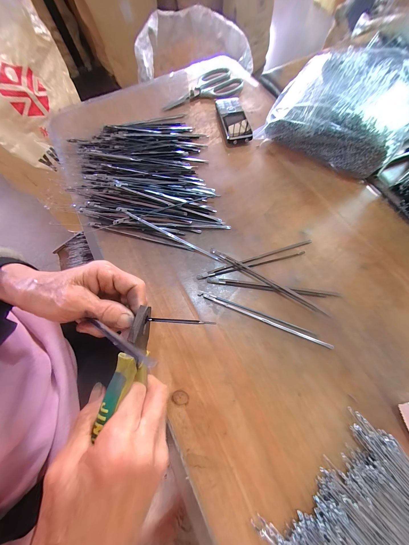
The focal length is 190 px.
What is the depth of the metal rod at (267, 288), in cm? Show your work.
Edges: (206, 279), (339, 296)
Real span parallel to the image plane ≈ 19.5 cm
Span in the image = √((339 − 206)² + (296 − 279)²) = 134 px
Distance from the camera = focal length × real span / span in the image = 190 × 19.5 / 134 = 27.6 cm
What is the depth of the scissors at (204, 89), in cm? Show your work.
Edges: (163, 108), (241, 90)
Real span parallel to the image plane ≈ 18.4 cm
Span in the image = √((241 − 163)² + (108 − 90)²) = 80 px
Distance from the camera = focal length × real span / span in the image = 190 × 18.4 / 80 = 43.7 cm
